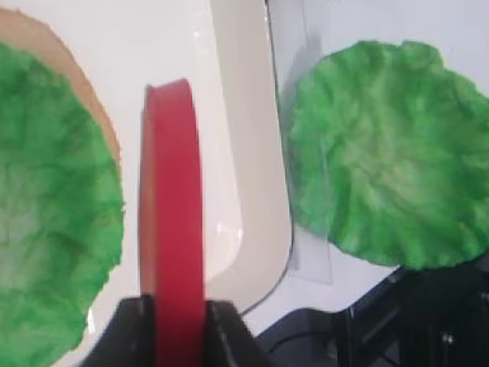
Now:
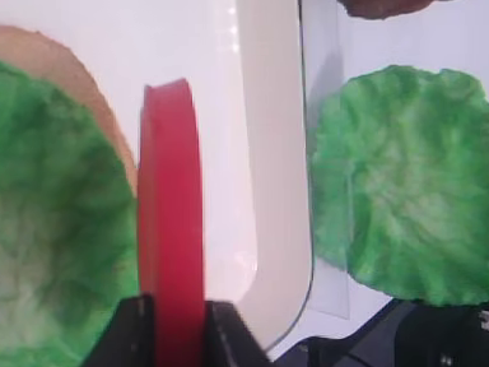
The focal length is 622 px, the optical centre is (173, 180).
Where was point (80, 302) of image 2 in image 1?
[67, 253]
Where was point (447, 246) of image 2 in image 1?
[422, 211]
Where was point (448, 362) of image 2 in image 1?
[450, 340]
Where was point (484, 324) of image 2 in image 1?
[486, 305]
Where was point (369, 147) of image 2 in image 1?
[345, 120]
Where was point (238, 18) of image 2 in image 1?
[210, 4]
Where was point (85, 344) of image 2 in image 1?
[73, 292]
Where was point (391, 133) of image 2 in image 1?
[363, 105]
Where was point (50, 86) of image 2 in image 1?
[29, 56]
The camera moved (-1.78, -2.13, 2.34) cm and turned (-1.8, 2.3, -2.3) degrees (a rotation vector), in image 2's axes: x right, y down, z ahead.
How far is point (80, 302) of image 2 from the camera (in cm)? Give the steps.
Match in image 1: (67, 253)
Lens distortion: small
Corrected for the turn = (67, 253) rotated by (1.8, -2.3, 2.3) degrees = (39, 229)
Disparity in y = 229 - 302 = -73 px
Pixels from centre = 229 - 180 = 49 px
Depth = (focal length · move down - pixels from centre · move ahead) / disparity = (622 · (-2.13) - 49 · 2.34) / (-73) = (-1324.86 - 114.66) / (-73) = -1439.52 / (-73) = 19.7 cm
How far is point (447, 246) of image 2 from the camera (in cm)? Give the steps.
Match in image 1: (422, 211)
Lens distortion: small
Corrected for the turn = (422, 211) rotated by (1.8, -2.3, 2.3) degrees = (392, 200)
Disparity in x = 392 - 447 = -55 px
Pixels from centre = 392 - 173 = 219 px
Depth = (focal length · move right - pixels from centre · move ahead) / disparity = (622 · (-1.78) - 219 · 2.34) / (-55) = (-1107.16 - 512.46) / (-55) = -1619.62 / (-55) = 29.4 cm
